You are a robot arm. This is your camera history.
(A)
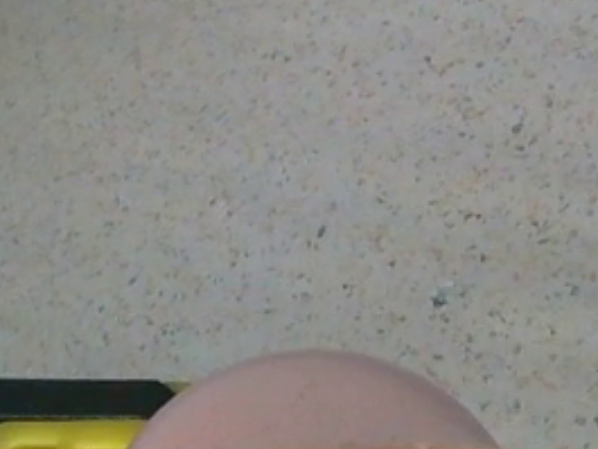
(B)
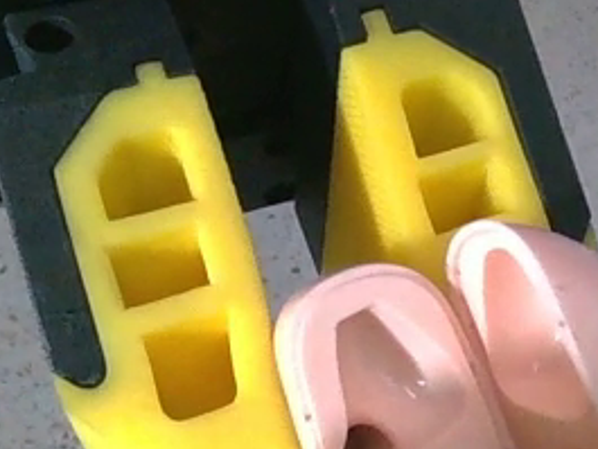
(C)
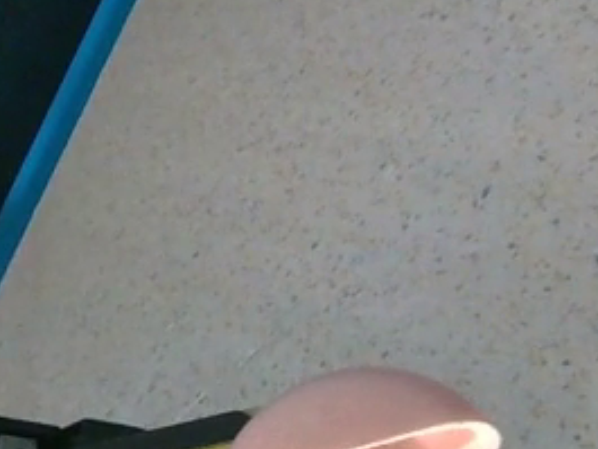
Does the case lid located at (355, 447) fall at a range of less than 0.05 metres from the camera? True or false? False.
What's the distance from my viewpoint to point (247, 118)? About 0.504 metres.
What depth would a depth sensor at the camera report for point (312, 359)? About 0.390 metres.
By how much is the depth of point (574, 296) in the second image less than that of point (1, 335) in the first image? 0.338 metres.
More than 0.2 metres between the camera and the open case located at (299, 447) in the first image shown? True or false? False.
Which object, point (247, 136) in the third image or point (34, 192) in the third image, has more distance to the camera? Point (34, 192) in the third image.
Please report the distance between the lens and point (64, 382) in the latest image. About 0.532 metres.
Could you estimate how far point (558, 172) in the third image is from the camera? About 0.335 metres.
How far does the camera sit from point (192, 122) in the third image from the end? About 0.430 metres.
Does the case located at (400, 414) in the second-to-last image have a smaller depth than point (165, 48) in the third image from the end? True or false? True.
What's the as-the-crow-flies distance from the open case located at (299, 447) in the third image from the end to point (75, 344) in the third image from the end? About 0.312 metres.
